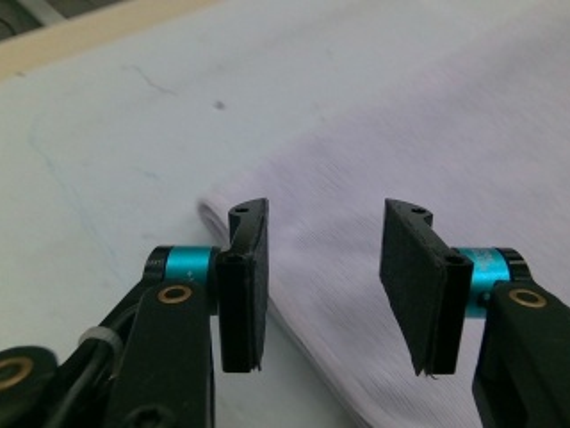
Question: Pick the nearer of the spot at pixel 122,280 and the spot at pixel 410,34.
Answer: The spot at pixel 122,280 is in front.

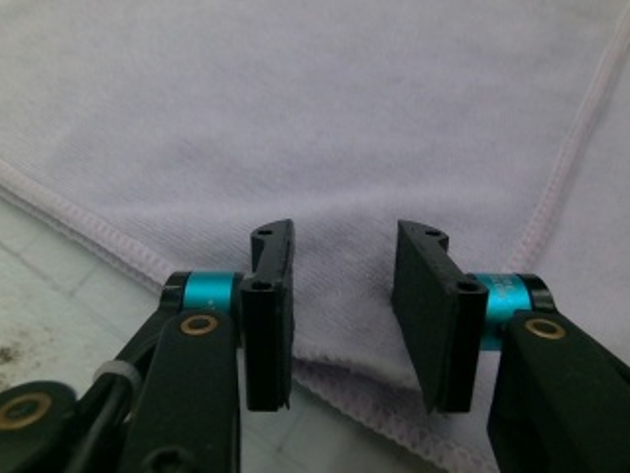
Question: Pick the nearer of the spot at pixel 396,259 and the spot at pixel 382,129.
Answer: The spot at pixel 396,259 is in front.

